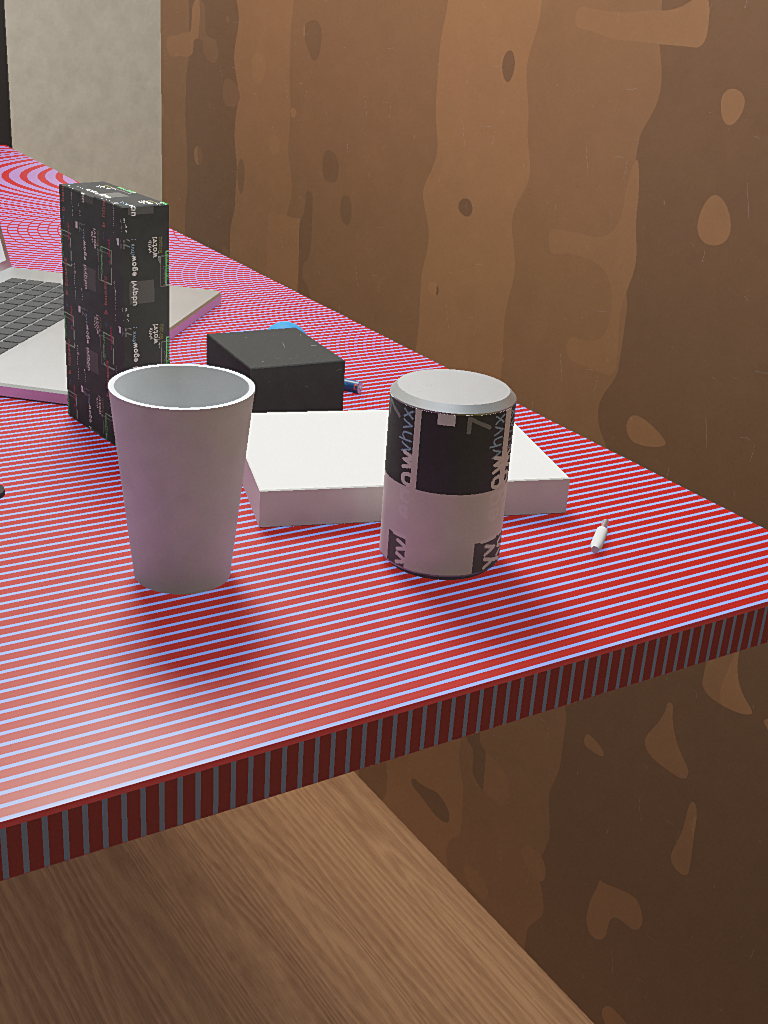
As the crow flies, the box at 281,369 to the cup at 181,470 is thirty-one centimetres.
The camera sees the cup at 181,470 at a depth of sixty-six centimetres.
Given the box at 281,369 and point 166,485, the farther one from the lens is the box at 281,369.
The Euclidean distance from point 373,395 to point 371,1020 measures ninety-four centimetres.
